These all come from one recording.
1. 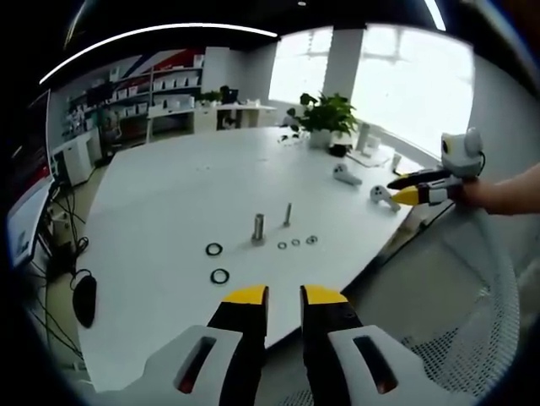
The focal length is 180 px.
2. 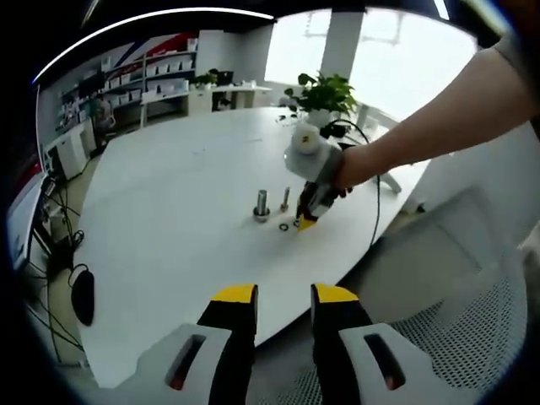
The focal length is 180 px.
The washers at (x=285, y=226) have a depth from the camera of 37.6 cm.
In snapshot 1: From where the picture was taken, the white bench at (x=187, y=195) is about 48.9 cm away.
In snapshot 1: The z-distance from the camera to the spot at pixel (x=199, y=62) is 375.1 cm.
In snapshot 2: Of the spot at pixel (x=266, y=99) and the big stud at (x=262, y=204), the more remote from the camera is the spot at pixel (x=266, y=99).
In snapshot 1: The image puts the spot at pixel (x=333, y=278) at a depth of 32.6 cm.
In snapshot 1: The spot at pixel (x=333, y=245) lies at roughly 40.1 cm from the camera.
